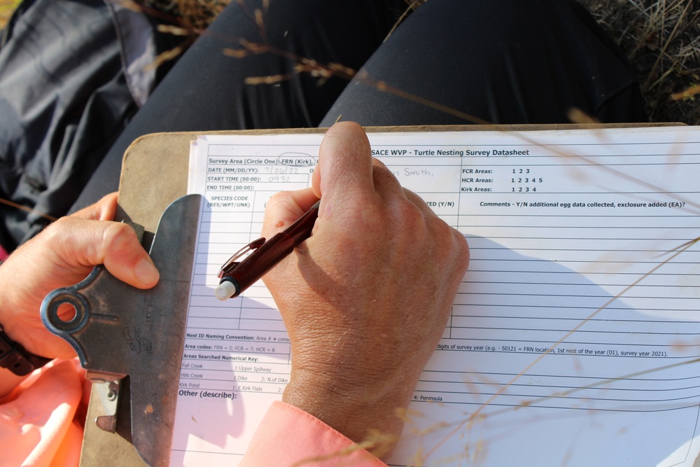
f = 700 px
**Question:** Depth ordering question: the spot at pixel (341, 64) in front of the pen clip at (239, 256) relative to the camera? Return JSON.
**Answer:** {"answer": false}

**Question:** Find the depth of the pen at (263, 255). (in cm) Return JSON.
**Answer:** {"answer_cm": 29.8}

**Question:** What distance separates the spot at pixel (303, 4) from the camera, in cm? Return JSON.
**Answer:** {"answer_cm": 45.2}

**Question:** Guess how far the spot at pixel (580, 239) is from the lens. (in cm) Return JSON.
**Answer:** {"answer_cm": 34.6}

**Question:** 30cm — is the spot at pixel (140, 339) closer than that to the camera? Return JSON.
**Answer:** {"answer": false}

